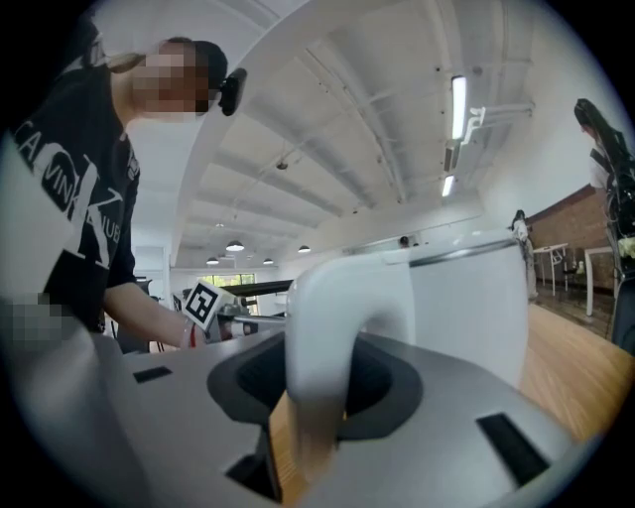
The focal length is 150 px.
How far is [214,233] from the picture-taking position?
5.846m

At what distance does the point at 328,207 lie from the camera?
586.8 centimetres

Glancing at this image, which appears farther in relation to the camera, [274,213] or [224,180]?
[274,213]

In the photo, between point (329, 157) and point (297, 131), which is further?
point (329, 157)

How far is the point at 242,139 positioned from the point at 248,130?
0.262 m

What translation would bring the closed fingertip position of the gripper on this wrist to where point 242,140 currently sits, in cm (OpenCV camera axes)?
(-155.3, -236.4, 228.9)

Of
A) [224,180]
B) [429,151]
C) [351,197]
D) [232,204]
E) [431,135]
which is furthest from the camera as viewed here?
[351,197]

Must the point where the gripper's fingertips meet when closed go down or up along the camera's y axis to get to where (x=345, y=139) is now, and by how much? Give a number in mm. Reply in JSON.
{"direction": "up", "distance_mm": 2453}

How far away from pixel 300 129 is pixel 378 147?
162.8 cm

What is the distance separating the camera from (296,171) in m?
3.713

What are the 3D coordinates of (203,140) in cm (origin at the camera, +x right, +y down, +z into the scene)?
(-98.2, -96.9, 89.2)

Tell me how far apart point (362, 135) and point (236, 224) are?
5593 mm

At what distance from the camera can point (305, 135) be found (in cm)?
254.2

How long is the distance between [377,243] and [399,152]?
12.100 feet

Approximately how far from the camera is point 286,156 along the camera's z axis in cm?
226.4

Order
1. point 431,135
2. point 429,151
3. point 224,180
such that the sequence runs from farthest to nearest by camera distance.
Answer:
point 224,180 → point 429,151 → point 431,135

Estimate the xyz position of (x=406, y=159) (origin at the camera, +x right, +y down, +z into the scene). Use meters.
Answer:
(2.180, -2.410, 3.098)

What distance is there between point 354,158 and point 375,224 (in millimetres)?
3262

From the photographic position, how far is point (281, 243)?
8934 millimetres

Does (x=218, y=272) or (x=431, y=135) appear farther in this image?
(x=218, y=272)

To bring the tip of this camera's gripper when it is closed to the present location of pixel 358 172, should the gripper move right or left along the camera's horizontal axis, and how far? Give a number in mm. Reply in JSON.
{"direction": "right", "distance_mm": 1086}

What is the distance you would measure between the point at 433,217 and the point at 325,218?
15.116 feet

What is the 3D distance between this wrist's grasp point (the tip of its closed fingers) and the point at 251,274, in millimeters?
8921

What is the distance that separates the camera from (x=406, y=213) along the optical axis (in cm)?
523.1

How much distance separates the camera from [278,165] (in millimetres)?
2333

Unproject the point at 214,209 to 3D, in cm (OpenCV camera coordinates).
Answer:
(-358.0, -153.1, 439.2)

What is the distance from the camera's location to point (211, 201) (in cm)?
377.6
